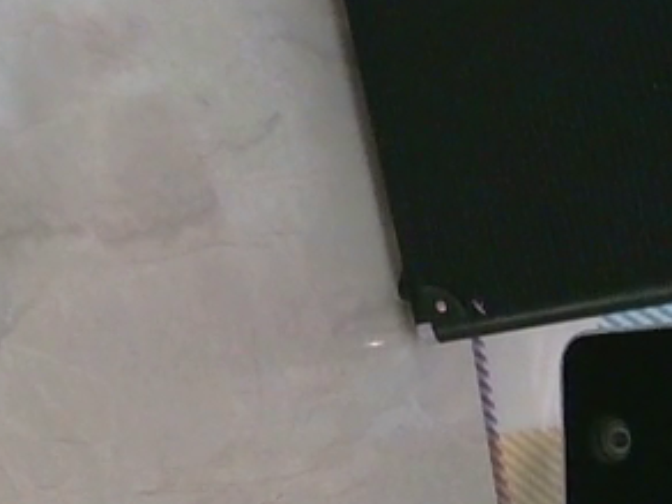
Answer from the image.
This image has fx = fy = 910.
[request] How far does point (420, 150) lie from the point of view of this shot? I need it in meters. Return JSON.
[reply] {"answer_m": 0.591}
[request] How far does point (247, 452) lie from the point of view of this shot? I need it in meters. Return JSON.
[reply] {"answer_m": 0.424}
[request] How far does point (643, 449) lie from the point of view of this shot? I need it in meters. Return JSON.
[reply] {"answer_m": 0.174}
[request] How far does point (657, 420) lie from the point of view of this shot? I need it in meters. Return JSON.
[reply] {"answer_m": 0.173}
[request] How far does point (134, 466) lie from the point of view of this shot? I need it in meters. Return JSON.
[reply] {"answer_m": 0.354}
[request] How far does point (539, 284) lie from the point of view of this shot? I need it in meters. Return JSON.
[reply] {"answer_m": 0.560}
